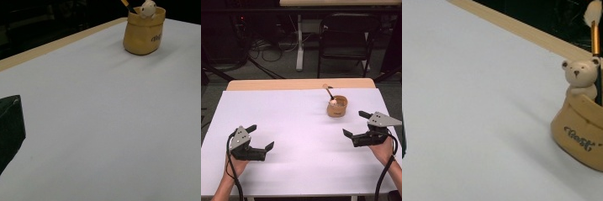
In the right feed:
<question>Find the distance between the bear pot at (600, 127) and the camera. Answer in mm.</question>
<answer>217 mm.</answer>
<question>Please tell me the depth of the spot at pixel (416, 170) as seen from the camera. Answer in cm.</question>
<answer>23.8 cm.</answer>
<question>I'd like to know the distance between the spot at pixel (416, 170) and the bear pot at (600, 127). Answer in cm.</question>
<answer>17.3 cm.</answer>
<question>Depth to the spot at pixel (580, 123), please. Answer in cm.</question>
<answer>22.9 cm.</answer>
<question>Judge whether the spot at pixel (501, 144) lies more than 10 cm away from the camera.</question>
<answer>Yes.</answer>
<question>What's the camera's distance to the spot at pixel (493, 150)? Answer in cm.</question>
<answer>26.3 cm.</answer>
